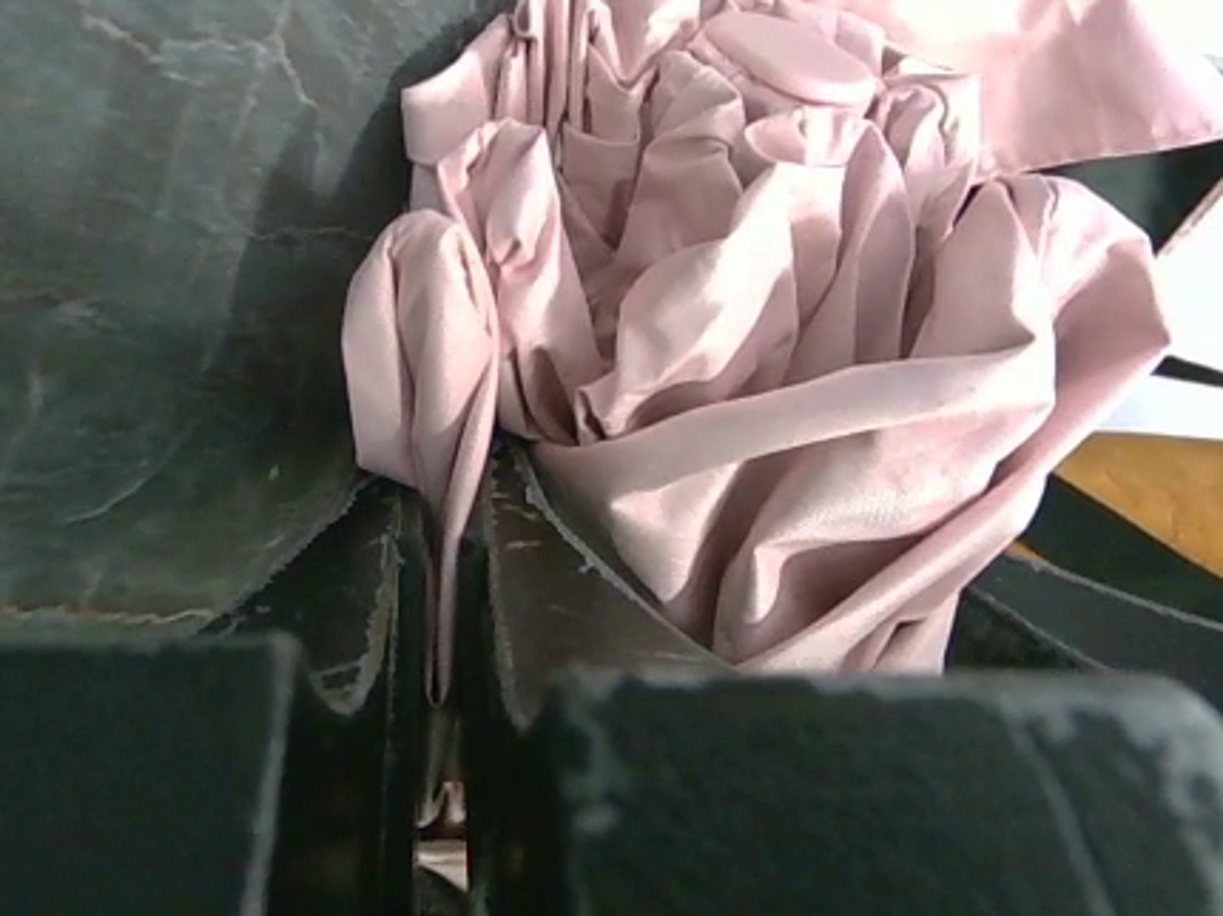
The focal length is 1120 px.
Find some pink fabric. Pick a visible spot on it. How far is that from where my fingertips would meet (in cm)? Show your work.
Where the fingertips would meet: at (445, 455), depth ≈ 14.9 cm
Pink fabric: at (738, 246), depth ≈ 12.1 cm
Forward = object depth - fingertip depth = 12.1 - 14.9 = -2.8 cm
Right of the fingertips ≈ 3.2 cm
Down from the fingertips ≈ -2.6 cm
Total distance = sqrt(forward^2 + right^2 + down^2) = sqrt((-2.8)^2 + 3.2^2 + (-2.6)^2) = 5.0 cm
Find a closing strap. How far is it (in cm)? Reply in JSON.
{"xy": [1110, 601], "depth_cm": 16.0}
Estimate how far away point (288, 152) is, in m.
0.118
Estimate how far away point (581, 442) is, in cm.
12.4
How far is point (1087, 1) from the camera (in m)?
0.162
